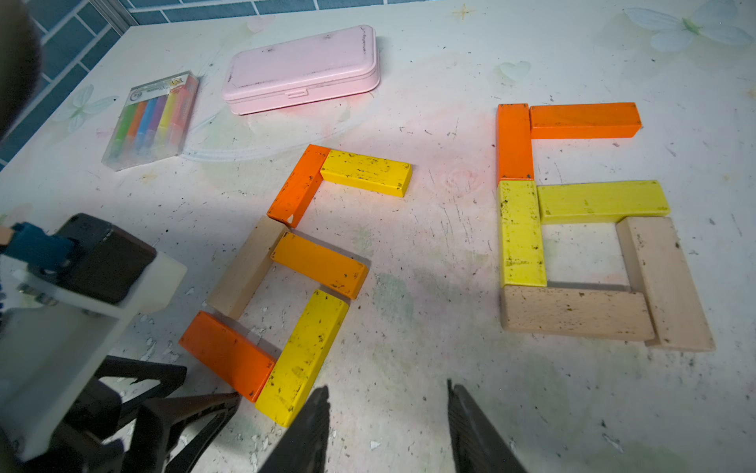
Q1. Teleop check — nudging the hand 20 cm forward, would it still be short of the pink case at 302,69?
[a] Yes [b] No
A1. a

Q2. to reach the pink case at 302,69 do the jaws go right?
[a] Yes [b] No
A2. b

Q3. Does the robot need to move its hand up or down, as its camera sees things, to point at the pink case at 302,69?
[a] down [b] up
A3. b

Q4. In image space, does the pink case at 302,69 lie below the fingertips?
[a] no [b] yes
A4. a

